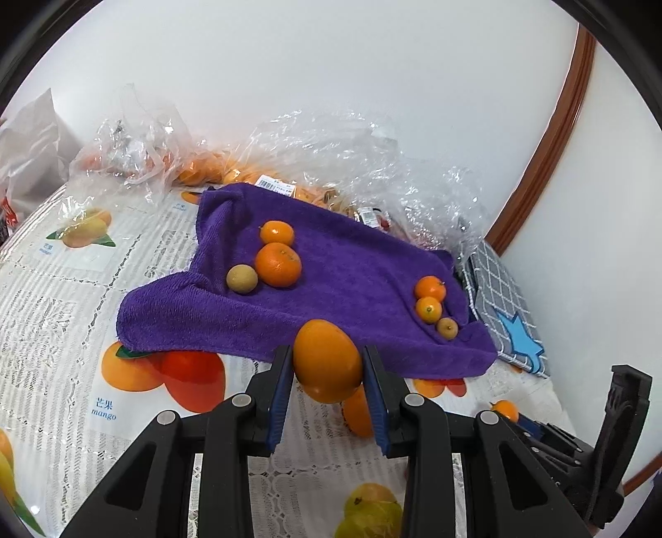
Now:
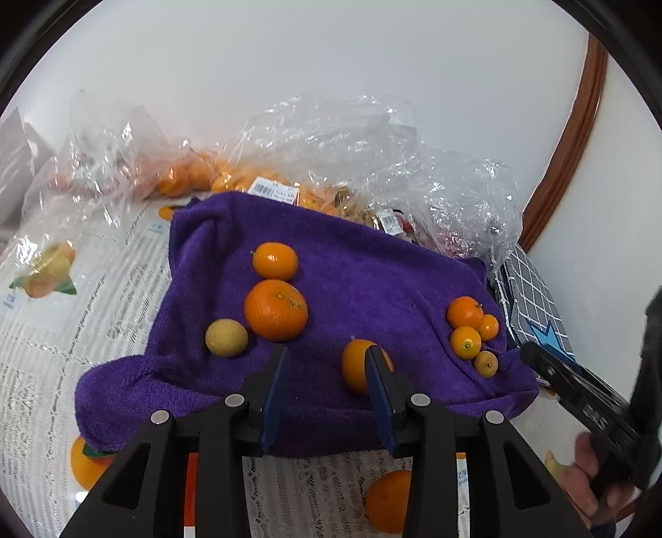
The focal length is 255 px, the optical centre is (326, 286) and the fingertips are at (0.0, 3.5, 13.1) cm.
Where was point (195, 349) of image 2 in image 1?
[219, 284]
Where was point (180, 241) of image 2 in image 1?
[207, 213]
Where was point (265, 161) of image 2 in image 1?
[268, 162]
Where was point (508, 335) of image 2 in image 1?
[471, 313]
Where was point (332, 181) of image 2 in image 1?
[323, 182]
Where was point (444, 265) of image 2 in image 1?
[415, 254]
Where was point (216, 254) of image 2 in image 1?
[232, 227]
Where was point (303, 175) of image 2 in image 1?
[299, 175]
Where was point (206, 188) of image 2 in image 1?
[218, 181]
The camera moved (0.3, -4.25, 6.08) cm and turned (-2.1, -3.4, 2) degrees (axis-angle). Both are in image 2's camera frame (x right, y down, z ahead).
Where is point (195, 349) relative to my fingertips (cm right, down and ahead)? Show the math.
Match in image 1: (219, 284)
Lens distortion: too large to triangulate
Estimated depth ≈ 12.8 cm
Right of the camera ≈ -7.4 cm
Down from the camera ≈ 3.6 cm
Offset = (right, down, depth) - fingertips = (-7.4, 3.6, 12.8) - (0.0, 3.5, 13.1) = (-7.4, 0.1, -0.3) cm
Between the fingers? no
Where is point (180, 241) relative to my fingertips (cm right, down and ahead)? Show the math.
Match in image 1: (207, 213)
Lens distortion: large, but it mostly cancels out here
With the camera's turn undone = (207, 213) rotated by (2.1, 3.4, -2) degrees = (221, 209)
Disparity in x = 221 - 180 = 41 px
Pixels from centre = 221 - 326 = -105 px
Depth = (focal length · move right - pixels from centre · move ahead) / disparity = (255 · 0.3 - (-105) · 6.08) / 41 = (76.5 - (-638.4)) / 41 = 714.9 / 41 = 17.4 cm
Right of the camera ≈ -11.5 cm
Down from the camera ≈ -3.5 cm
Offset = (right, down, depth) - fingertips = (-11.5, -3.5, 17.4) - (0.0, 3.5, 13.1) = (-11.5, -7.0, 4.3) cm
Between the fingers? no
